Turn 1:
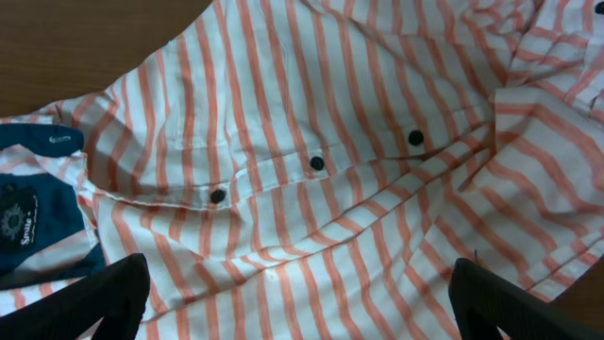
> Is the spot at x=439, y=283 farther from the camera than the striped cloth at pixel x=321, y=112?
nope
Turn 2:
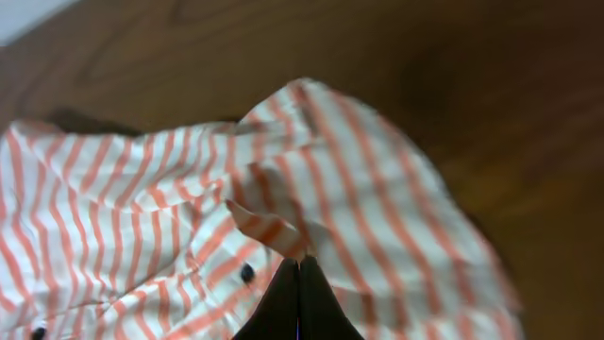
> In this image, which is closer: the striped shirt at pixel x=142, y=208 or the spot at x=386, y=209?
the spot at x=386, y=209
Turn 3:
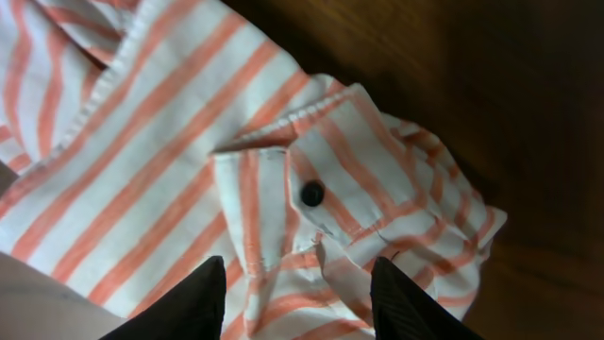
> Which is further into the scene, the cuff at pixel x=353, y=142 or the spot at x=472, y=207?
the spot at x=472, y=207
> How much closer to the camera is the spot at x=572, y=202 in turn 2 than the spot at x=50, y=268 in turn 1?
9.0cm
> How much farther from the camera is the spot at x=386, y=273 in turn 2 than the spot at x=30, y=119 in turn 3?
4.0cm
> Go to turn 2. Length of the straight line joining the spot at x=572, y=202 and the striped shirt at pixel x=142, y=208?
around 31.9cm
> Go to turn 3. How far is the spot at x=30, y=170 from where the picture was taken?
around 15.6cm
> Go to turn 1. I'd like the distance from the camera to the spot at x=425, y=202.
around 25.6cm
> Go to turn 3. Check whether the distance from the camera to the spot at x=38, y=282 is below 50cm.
yep
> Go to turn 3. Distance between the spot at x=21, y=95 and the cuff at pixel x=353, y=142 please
around 18.7cm
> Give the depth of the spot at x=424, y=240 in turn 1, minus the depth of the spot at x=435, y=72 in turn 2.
3.4cm
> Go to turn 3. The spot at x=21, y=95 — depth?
around 17.0cm
